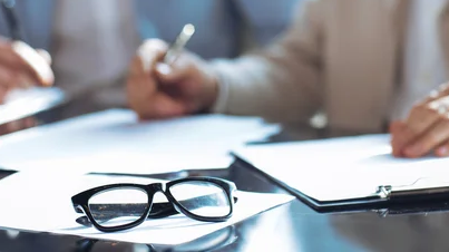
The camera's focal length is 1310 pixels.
Q1. What's the z-distance of the clipboard metal clip at 431,190 from the camera?
A1. 1.197 meters

Q2. How far are the black clipboard at 409,192 and the eyeglasses at 143,204 from each other?
A2. 0.243 meters

Q3. Please, the length of the eyeglasses at 143,204?
A3. 0.142 meters

Q4. From where this photo was taken, how far away is the black clipboard at 409,192?
A4. 1.192 meters

Q5. What's the distance from my viewpoint to the eyeglasses at 143,204?
A5. 1.141 meters

